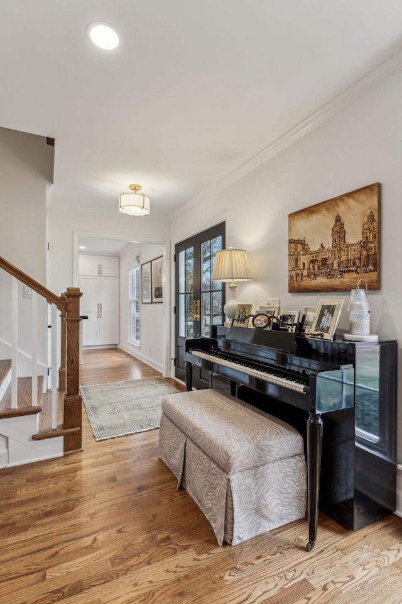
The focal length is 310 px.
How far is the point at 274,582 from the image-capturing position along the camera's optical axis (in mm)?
1292

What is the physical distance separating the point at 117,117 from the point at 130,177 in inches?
42.3

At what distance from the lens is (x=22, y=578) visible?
1310 millimetres

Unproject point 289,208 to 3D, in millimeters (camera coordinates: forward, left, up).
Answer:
(2412, -691, 725)

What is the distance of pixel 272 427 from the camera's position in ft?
5.51

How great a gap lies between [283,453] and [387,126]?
187cm

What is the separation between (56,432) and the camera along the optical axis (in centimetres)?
231

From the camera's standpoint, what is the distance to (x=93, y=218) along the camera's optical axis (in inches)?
169

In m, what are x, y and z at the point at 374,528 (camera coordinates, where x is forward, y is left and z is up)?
(1.61, -0.90, -1.17)

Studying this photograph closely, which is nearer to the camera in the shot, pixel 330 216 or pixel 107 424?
pixel 330 216

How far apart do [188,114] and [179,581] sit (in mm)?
2618

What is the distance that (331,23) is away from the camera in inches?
57.7

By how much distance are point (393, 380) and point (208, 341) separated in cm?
141

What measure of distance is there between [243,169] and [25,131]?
6.02 feet

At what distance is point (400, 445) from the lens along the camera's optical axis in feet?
5.54

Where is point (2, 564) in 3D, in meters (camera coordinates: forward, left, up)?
(1.38, 0.88, -1.17)

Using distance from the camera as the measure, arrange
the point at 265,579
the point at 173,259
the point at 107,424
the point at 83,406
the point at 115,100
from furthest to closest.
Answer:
the point at 173,259 → the point at 83,406 → the point at 107,424 → the point at 115,100 → the point at 265,579

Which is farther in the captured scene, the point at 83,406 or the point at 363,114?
the point at 83,406

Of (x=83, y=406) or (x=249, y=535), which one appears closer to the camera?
(x=249, y=535)

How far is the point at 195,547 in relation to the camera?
1.47 meters

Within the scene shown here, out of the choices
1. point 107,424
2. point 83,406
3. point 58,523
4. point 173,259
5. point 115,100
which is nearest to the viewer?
point 58,523

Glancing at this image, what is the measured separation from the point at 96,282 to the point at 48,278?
3.85m

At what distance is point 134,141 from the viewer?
8.25 ft
